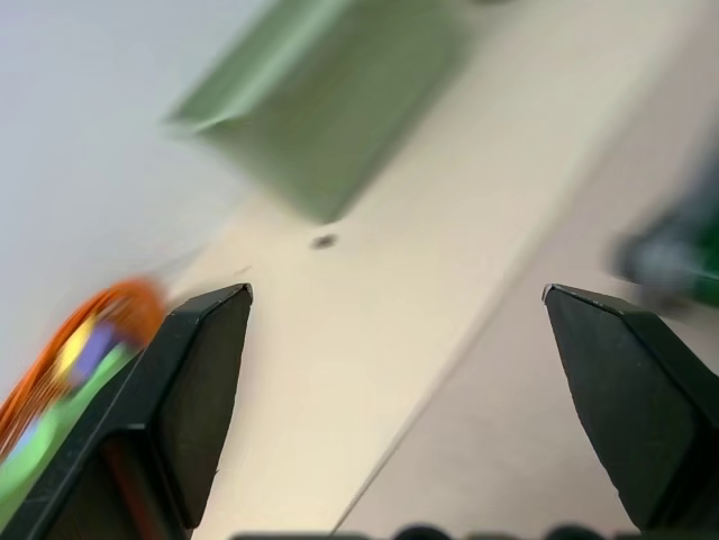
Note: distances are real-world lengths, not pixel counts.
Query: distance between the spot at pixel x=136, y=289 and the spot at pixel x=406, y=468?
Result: I get 31.4 cm.
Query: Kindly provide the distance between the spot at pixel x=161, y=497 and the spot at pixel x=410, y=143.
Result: About 37.9 cm apart.
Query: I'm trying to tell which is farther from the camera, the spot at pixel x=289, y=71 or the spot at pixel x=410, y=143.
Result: It would be the spot at pixel x=410, y=143.
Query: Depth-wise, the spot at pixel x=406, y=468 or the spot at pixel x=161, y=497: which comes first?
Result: The closer one is the spot at pixel x=161, y=497.
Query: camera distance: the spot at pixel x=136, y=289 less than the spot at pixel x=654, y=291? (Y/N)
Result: N
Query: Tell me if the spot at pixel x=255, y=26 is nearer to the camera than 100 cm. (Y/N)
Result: Y
